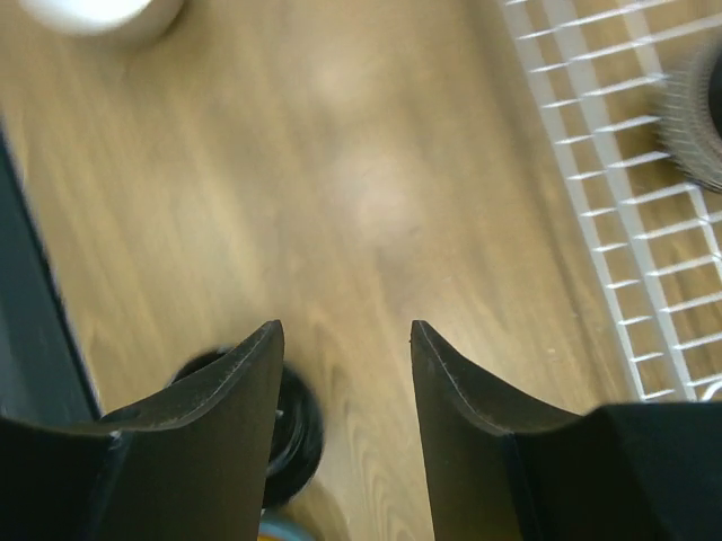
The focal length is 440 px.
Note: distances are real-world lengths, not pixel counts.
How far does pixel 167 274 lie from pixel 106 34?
18.1 centimetres

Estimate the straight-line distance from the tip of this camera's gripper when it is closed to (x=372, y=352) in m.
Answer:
0.20

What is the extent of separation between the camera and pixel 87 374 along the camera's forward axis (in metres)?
0.35

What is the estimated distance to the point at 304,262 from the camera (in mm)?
350

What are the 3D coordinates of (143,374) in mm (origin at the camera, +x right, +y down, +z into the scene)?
(-175, 81, 350)

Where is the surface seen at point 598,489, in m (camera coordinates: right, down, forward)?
(0.020, 0.018, 0.037)

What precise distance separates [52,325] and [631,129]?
0.49 metres

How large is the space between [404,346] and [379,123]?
17.8 centimetres

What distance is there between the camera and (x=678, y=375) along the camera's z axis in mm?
337

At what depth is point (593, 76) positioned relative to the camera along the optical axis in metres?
0.35

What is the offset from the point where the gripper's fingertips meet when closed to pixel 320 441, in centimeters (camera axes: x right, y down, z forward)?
(-2.3, 9.4, 14.9)

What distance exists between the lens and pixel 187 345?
13.78 inches

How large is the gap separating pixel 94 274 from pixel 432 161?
28.7cm

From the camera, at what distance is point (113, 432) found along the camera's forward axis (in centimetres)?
5.8

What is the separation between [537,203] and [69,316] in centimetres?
38.5

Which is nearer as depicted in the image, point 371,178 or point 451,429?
point 451,429

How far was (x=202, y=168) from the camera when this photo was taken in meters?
0.36

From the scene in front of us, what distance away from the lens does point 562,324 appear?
343mm

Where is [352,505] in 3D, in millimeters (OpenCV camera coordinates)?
(-9, 180, 341)

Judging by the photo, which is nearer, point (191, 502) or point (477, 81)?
point (191, 502)

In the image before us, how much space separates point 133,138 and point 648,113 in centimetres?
41.5

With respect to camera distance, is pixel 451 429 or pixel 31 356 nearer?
pixel 451 429

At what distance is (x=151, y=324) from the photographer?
35.2 cm

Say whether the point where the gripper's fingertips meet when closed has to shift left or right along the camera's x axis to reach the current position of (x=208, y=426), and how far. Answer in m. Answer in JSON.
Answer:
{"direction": "left", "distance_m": 0.022}

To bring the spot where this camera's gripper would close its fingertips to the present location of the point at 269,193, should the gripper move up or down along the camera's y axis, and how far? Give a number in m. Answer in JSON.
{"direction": "up", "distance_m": 0.083}
